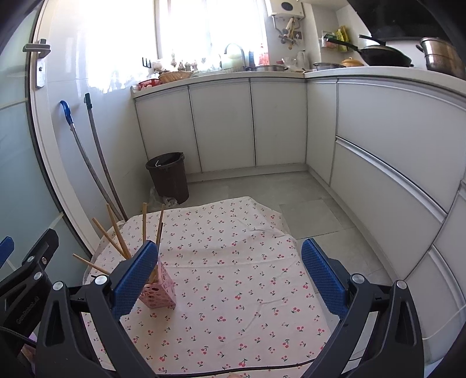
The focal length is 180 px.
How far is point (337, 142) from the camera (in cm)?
81.9
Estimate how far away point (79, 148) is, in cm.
49.5
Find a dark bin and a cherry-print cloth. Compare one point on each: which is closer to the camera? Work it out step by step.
Dark bin: at (165, 168), depth ≈ 100.0 cm
Cherry-print cloth: at (248, 307), depth ≈ 31.5 cm
Compare the depths: 31.5 < 100.0
Closer: cherry-print cloth
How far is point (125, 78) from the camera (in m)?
0.863
